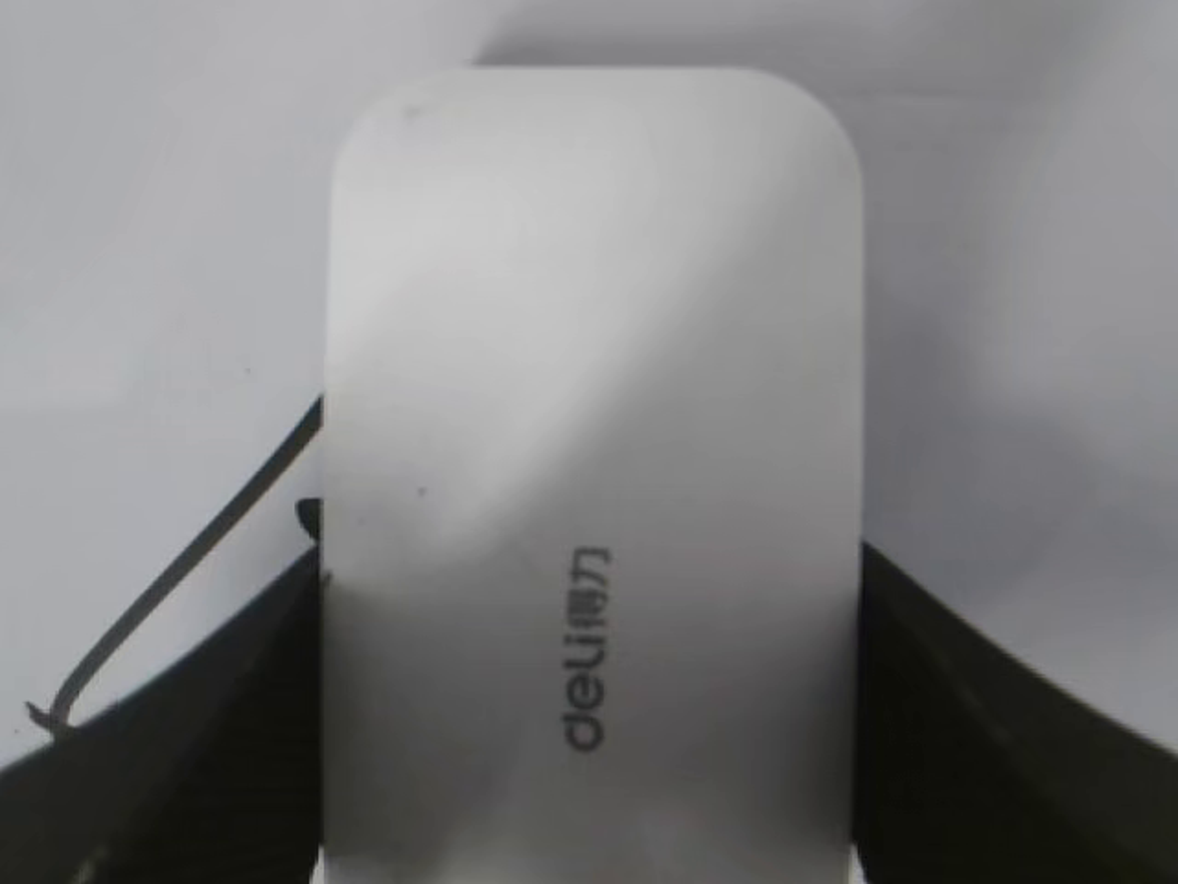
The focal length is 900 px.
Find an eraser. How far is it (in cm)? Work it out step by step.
Position in the image: (589, 461)
Opposite edges: (323, 476), (860, 476)
Size in the image = 860 - 323 = 537 px
Actual size ≈ 6.1 cm
Depth = focal length * actual size / size in the image = 900 * 6.1 / 537 = 10.2 cm
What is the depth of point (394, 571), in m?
0.10
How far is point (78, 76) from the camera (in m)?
0.14
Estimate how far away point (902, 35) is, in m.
0.13
